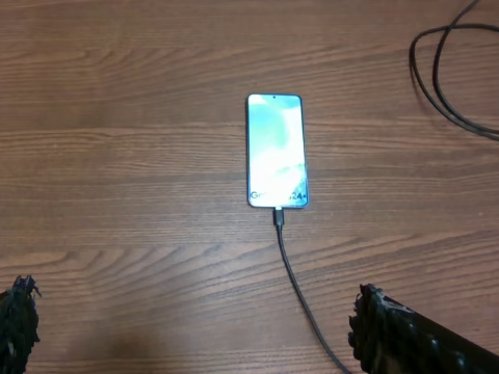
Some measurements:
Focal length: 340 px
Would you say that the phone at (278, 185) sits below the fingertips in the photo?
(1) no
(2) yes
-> (1)
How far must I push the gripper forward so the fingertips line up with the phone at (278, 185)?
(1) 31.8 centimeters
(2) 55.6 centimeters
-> (1)
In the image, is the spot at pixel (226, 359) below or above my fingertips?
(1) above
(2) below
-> (2)
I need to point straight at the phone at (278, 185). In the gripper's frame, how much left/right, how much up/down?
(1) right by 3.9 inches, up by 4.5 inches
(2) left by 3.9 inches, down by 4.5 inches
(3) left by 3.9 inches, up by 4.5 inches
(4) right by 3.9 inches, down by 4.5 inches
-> (4)
